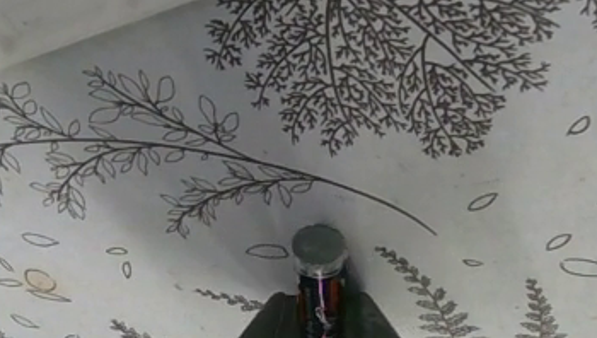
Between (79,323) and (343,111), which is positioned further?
(79,323)

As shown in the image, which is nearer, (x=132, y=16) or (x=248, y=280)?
(x=132, y=16)

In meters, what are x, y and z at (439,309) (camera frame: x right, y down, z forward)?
(0.028, 0.028, 0.144)

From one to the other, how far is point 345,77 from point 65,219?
7.1cm

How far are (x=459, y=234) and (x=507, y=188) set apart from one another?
0.013 m

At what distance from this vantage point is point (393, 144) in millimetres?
122

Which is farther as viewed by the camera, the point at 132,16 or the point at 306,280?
the point at 306,280

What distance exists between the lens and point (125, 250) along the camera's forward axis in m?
0.155

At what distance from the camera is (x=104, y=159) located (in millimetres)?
140

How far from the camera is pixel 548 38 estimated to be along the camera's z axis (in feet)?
0.341

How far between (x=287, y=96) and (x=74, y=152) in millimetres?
46

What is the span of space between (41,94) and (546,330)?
0.104 metres

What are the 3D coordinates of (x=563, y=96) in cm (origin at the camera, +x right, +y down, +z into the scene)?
(3.9, -1.1, 10.9)

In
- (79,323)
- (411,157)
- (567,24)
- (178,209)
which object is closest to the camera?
(567,24)

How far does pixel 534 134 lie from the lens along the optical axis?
0.114m

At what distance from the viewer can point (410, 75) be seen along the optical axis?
113 millimetres

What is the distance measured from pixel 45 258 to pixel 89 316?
0.063 ft

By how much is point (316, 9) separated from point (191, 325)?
8.5 centimetres

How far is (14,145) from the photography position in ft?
0.471

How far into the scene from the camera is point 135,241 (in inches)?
6.02

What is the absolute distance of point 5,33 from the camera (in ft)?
0.411

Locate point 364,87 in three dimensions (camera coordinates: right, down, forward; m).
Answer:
(0.010, -0.013, 0.117)

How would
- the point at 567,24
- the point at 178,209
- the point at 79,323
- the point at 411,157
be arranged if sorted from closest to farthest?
1. the point at 567,24
2. the point at 411,157
3. the point at 178,209
4. the point at 79,323
